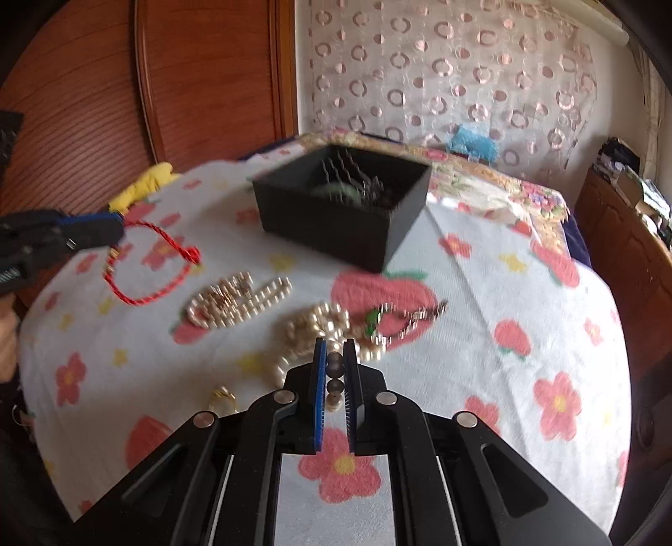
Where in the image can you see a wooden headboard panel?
[126, 84]

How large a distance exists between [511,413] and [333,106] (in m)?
2.343

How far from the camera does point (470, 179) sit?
38.98 inches

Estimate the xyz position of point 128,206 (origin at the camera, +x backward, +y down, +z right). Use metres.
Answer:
(-0.483, -0.196, -0.527)

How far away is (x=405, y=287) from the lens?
0.195 metres

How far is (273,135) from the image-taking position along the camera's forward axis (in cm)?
119.0

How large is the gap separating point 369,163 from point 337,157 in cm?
3.9

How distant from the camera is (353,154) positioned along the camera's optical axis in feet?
0.886

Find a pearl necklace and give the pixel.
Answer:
(319,324)

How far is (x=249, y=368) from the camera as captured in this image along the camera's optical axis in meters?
0.150

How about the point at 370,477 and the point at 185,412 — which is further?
the point at 185,412

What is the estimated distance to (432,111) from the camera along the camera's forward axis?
1536mm

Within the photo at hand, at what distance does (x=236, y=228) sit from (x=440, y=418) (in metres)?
0.250

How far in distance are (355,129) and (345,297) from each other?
7.142ft

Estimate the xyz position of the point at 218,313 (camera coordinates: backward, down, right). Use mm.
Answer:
(-173, 22, -84)

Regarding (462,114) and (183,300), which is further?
(462,114)

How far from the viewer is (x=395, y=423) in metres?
0.067

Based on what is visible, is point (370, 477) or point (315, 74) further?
point (315, 74)

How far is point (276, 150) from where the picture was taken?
102.4 cm
